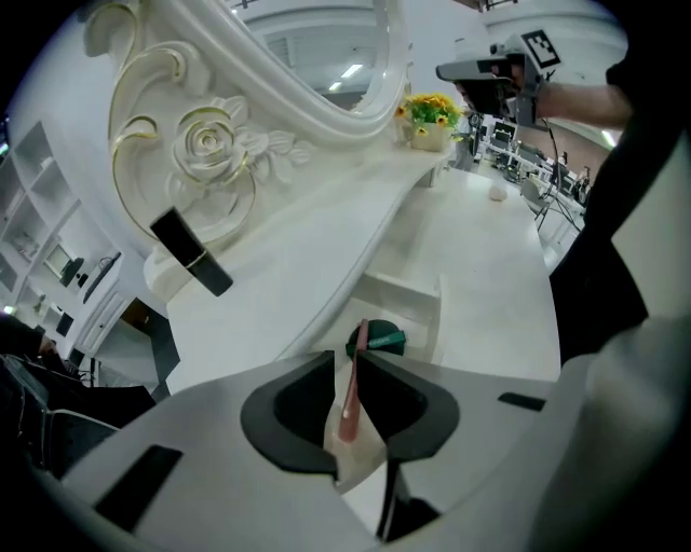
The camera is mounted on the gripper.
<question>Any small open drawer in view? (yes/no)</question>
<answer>Yes</answer>
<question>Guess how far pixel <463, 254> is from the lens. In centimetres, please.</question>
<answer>23.1 centimetres</answer>
